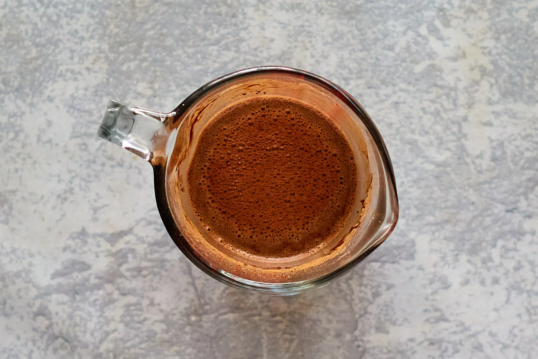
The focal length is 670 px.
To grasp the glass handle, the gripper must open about 21 mm.
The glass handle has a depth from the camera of 316 mm.
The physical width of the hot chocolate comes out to 84 mm.
